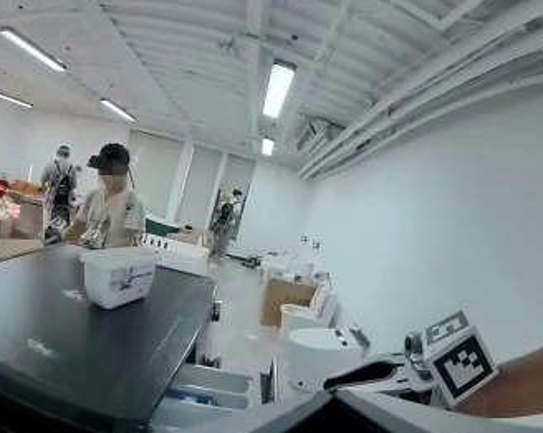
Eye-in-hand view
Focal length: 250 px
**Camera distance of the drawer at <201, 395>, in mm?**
It's about 335 mm away.

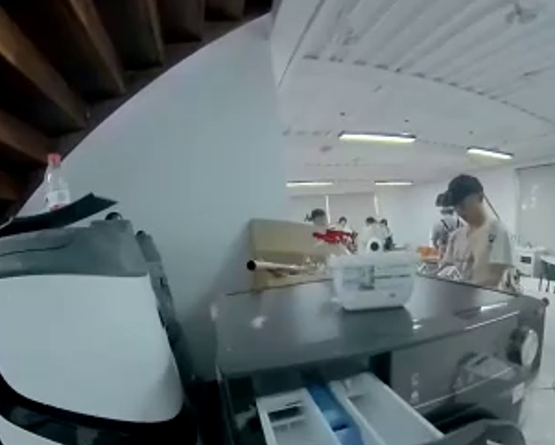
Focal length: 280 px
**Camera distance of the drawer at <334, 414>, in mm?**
It's about 252 mm away.

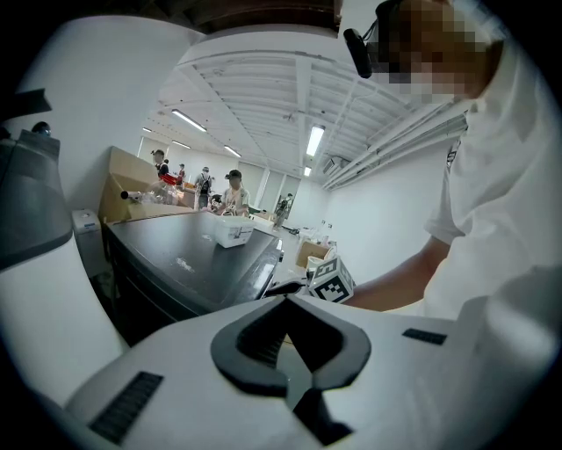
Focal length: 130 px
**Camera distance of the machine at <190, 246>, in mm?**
It's about 346 mm away.

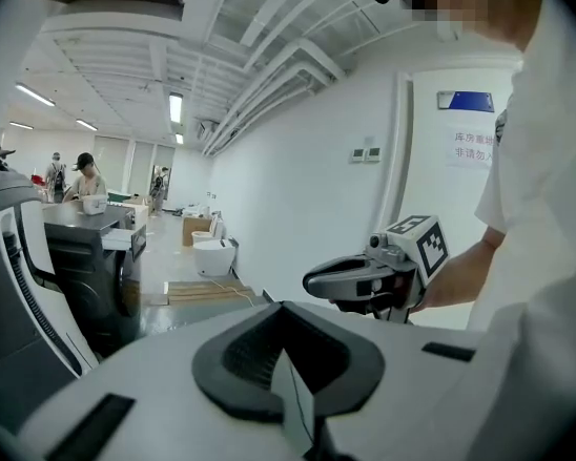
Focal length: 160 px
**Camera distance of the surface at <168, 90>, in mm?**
It's about 1502 mm away.

